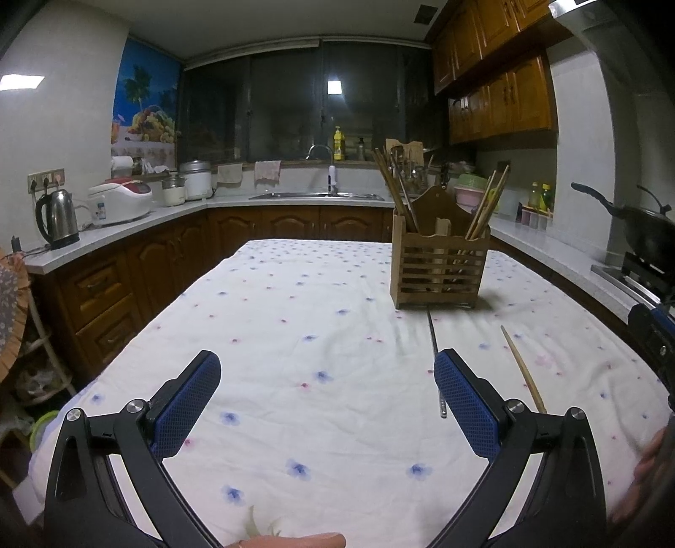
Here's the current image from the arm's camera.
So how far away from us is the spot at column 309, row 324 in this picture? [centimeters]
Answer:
Maybe 33.6 cm.
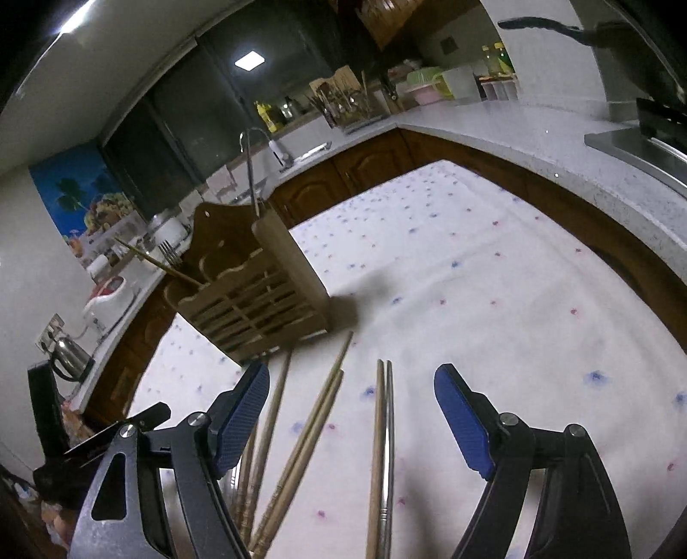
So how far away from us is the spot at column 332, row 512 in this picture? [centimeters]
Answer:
Maybe 13.9 cm.
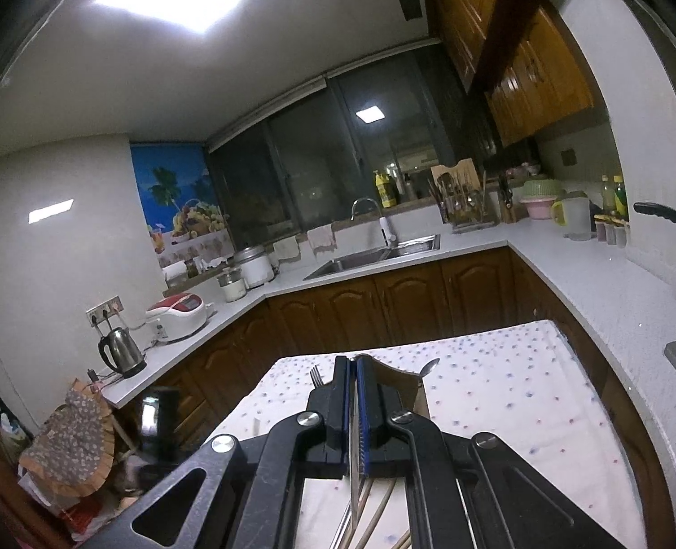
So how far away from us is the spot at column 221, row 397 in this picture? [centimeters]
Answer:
Maybe 120.8 cm.
